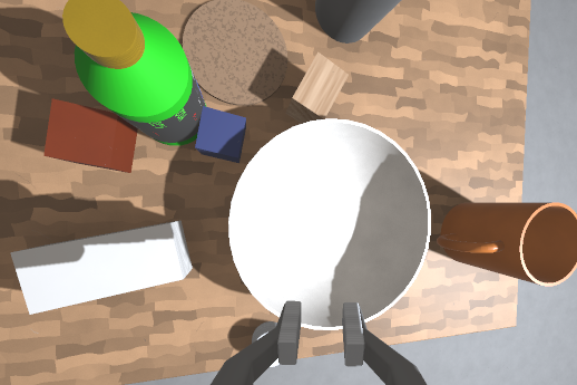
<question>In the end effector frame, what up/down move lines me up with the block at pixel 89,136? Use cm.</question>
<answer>up by 8.3 cm</answer>
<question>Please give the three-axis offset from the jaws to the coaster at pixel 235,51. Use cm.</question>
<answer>left by 8.7 cm, up by 15.1 cm and forward by 19.2 cm</answer>
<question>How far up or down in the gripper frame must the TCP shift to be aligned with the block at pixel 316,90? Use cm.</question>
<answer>up by 11.6 cm</answer>
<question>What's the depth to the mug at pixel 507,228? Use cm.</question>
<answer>approximately 26.8 cm</answer>
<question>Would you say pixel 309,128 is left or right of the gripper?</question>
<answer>left</answer>
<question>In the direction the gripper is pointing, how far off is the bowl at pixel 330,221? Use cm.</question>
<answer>approximately 16.2 cm</answer>
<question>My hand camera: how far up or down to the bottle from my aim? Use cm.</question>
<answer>up by 12.5 cm</answer>
